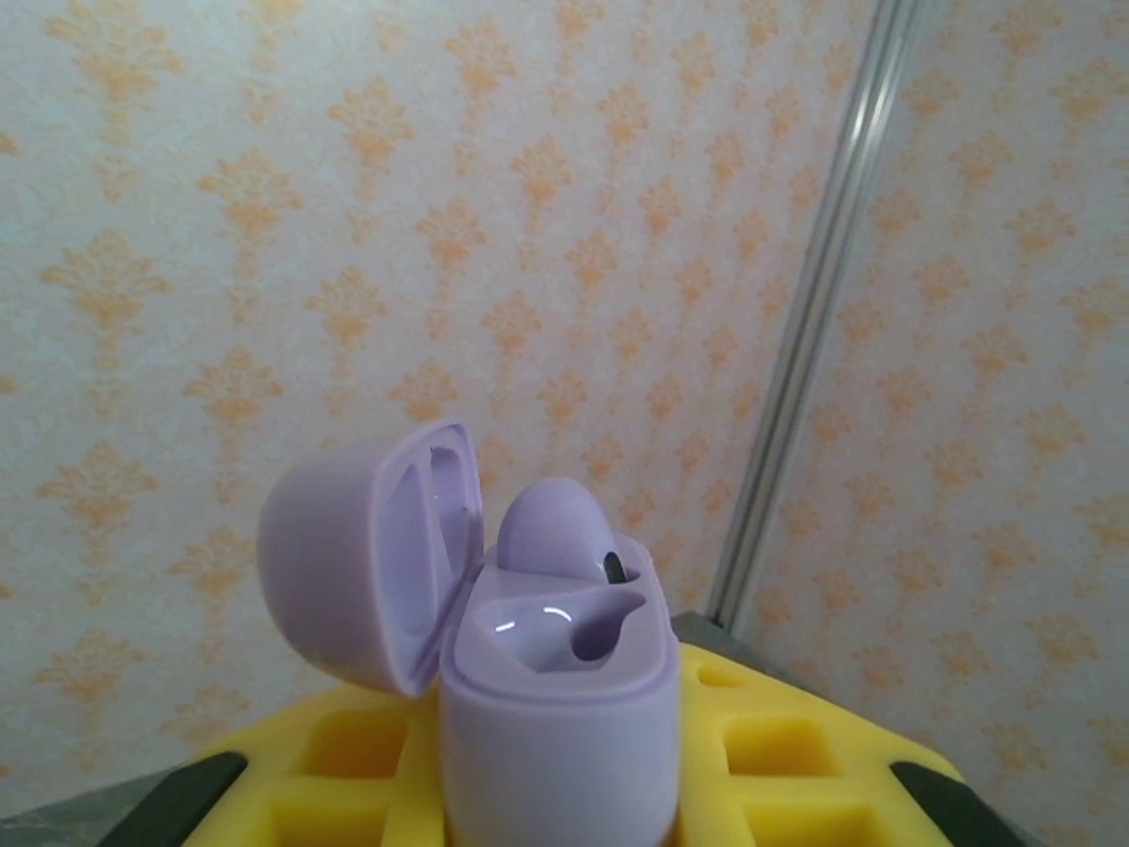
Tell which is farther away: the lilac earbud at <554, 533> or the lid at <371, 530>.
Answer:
I'd go with the lilac earbud.
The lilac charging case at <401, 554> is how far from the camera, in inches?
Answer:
Depth: 2.6 inches.
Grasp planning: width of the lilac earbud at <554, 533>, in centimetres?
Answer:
roughly 1.2 centimetres
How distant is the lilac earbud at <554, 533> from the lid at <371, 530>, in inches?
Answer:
The distance is about 1.0 inches.
